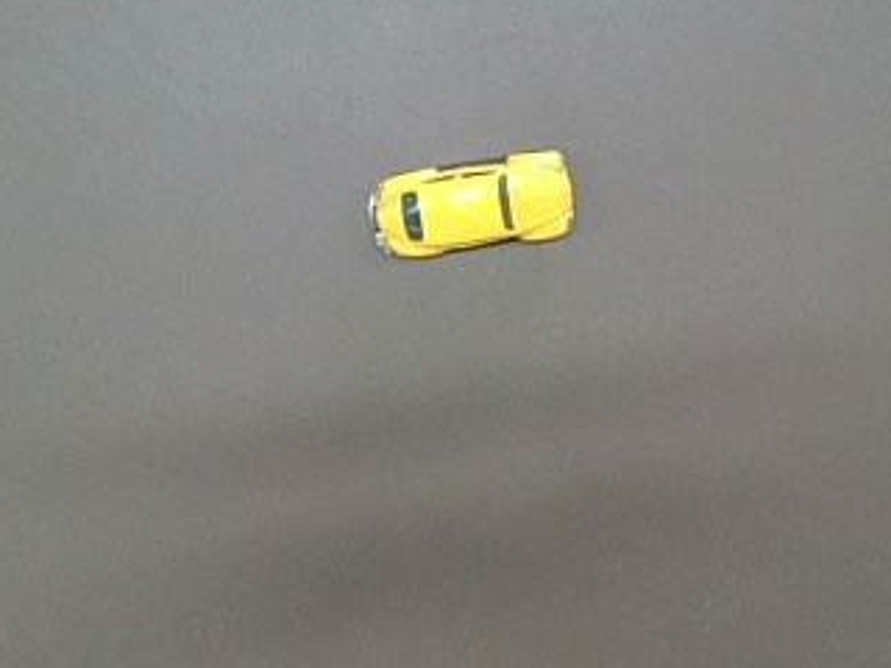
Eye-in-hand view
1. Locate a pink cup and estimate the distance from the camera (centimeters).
I don't see the pink cup anywhere in the frame.
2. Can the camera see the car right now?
yes
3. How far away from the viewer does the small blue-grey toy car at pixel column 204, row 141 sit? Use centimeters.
No small blue-grey toy car in view, so I can't say.
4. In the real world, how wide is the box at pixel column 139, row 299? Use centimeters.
I don't see any box in this image.
